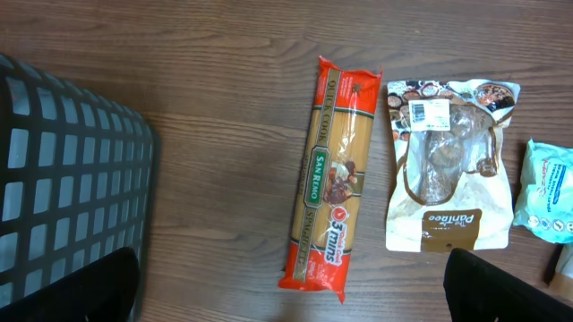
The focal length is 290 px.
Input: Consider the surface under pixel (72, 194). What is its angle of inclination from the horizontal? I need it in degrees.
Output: 84 degrees
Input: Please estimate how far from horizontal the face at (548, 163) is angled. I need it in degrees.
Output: 11 degrees
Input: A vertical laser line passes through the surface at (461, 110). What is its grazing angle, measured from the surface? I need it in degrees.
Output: 90 degrees
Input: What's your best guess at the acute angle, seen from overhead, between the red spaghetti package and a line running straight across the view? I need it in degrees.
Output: 80 degrees
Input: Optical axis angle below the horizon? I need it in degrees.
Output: 84 degrees
